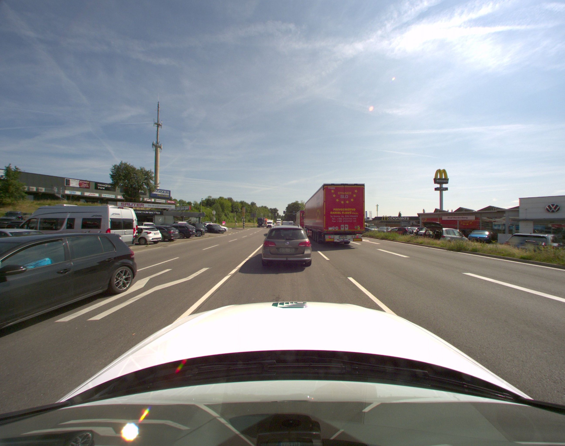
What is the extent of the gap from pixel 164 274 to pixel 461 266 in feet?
32.7

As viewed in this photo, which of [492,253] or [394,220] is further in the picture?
[394,220]

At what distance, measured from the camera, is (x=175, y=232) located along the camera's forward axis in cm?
1973

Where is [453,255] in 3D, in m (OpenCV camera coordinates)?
(7.73, 1.52, 9.80)

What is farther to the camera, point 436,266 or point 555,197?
point 555,197

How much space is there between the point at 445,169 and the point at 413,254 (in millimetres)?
45590

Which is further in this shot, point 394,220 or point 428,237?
point 394,220

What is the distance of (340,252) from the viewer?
11.1 m

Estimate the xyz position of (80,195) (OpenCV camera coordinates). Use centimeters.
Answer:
(-5773, -722, 5940)

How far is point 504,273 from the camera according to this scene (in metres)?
6.21

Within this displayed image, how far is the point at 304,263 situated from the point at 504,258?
8.41 meters

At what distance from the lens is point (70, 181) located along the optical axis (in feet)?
193

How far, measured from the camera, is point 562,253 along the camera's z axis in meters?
7.34

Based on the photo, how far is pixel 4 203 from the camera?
146 feet

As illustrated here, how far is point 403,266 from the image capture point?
7.35m

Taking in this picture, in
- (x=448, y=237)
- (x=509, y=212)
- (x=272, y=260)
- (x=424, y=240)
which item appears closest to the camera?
(x=272, y=260)

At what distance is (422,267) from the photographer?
7.13 meters

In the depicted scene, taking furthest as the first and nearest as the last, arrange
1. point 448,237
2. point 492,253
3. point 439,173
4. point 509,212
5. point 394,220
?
point 394,220, point 439,173, point 509,212, point 448,237, point 492,253

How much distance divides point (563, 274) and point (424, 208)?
32.7 meters

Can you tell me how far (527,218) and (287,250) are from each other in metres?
29.8

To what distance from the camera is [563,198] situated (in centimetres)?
2063

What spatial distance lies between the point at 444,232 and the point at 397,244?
3.65 m

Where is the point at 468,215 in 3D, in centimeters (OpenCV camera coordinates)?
(2457, -87, 2856)
